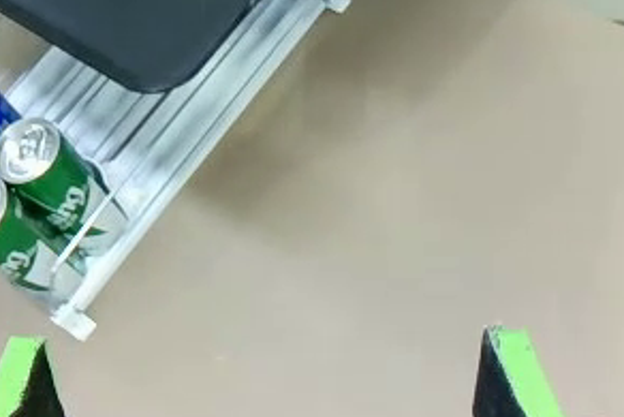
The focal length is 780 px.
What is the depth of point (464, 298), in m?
0.537
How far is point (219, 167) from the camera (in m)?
0.637
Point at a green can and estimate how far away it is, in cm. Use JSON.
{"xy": [35, 159], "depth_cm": 50.1}
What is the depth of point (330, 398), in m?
0.519
